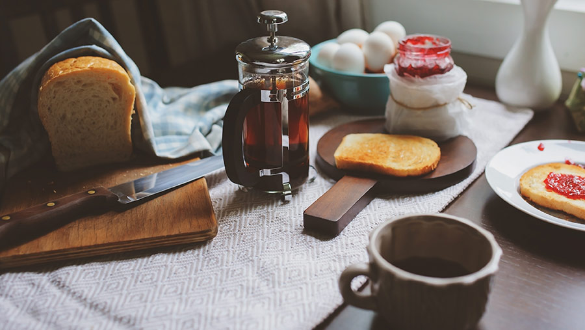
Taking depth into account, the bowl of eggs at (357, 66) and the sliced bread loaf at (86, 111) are 0.370 m apart.
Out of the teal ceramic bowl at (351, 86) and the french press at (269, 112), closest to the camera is the french press.
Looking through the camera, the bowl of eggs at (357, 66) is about 1.087 m away.
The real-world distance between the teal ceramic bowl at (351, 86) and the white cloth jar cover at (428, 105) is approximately 0.137 m.
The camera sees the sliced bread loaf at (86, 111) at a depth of 0.973 m.
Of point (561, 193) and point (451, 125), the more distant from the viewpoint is point (451, 125).
